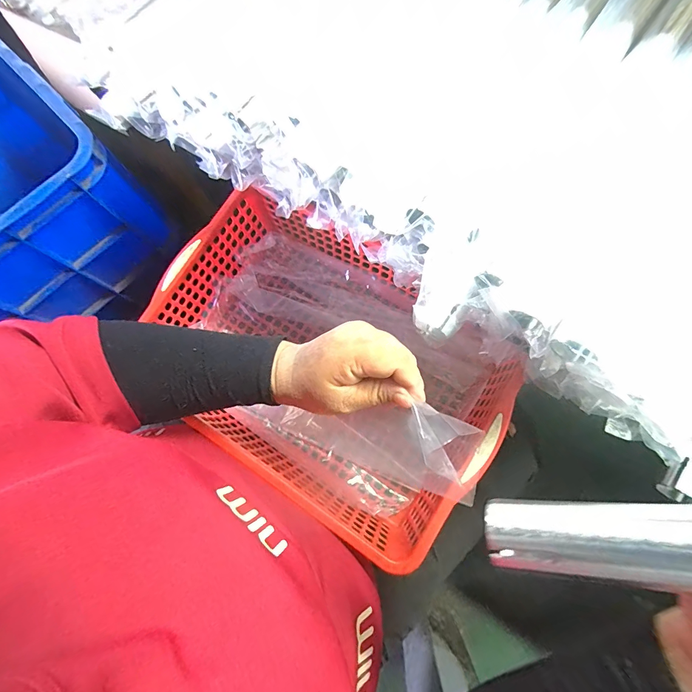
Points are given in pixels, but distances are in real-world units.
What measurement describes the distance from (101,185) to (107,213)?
42 mm

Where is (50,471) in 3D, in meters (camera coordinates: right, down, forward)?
(-0.163, 0.069, 0.196)

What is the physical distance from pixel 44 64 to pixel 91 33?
0.214 m

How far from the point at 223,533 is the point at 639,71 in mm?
464

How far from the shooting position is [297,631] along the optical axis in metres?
0.191

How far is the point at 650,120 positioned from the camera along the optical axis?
0.294 metres

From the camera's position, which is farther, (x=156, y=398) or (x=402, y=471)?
(x=402, y=471)

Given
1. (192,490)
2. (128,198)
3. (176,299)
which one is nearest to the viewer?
(192,490)

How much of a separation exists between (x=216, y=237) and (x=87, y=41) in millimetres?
684

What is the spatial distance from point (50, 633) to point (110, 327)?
0.226 metres

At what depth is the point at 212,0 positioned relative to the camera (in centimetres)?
44.5

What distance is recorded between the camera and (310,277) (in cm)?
46.5

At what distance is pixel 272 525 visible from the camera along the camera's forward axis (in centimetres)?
25.7

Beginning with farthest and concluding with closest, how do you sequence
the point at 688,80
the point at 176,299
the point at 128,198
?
the point at 128,198, the point at 176,299, the point at 688,80

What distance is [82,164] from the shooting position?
460 mm

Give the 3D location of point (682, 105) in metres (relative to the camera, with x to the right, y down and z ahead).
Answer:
(0.264, -0.189, 0.280)

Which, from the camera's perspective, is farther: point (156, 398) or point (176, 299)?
point (176, 299)

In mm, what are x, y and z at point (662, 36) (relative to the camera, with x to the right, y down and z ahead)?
(250, -244, 281)

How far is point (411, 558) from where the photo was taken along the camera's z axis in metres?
0.298

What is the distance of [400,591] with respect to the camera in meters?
0.391

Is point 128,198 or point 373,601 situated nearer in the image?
point 373,601

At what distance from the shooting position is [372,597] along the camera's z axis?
30.7cm

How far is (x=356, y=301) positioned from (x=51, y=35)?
853mm
